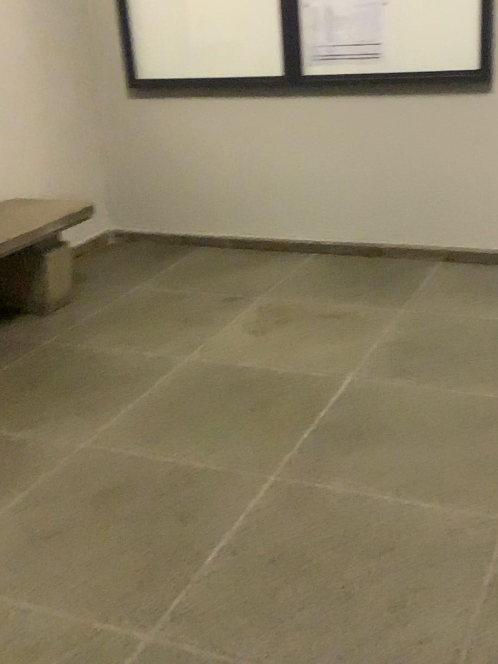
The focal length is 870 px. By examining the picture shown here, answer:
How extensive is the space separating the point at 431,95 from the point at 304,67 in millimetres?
653

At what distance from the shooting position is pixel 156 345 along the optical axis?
11.8ft

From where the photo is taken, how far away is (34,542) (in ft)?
7.84

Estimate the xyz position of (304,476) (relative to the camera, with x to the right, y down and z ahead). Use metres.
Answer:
(0.16, 0.42, 2.57)

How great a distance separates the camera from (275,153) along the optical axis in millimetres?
4482

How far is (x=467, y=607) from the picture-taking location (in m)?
2.00

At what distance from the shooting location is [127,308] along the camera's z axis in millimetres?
4007

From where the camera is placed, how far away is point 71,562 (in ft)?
7.53

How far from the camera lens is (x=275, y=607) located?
206 centimetres

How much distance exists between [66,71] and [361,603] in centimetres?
353

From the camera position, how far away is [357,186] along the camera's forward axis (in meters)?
4.36

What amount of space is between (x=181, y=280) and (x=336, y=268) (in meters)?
0.77

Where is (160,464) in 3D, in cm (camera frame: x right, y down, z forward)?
(-27, 40, 271)

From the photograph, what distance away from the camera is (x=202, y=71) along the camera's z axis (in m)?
4.49

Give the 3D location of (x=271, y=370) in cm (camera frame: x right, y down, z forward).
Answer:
(8, 14, 326)

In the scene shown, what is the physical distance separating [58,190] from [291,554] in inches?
119
